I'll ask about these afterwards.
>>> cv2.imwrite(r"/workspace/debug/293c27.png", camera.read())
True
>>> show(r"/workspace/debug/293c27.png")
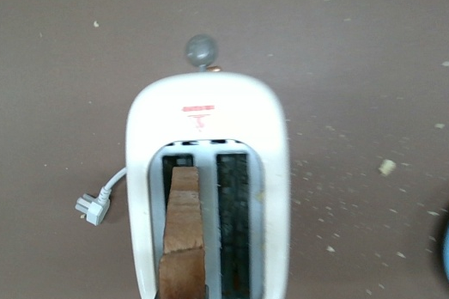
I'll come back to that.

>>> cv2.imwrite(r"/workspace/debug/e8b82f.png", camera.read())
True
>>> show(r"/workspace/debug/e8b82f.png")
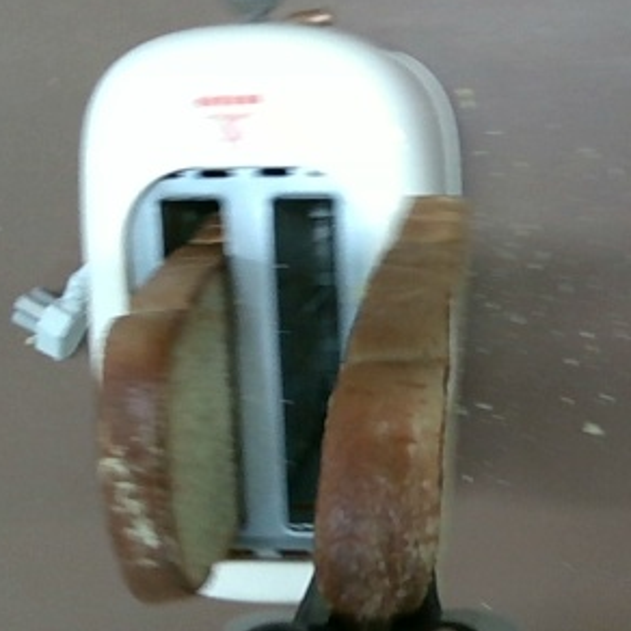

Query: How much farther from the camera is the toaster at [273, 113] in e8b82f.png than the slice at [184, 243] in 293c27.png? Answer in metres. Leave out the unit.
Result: 0.143
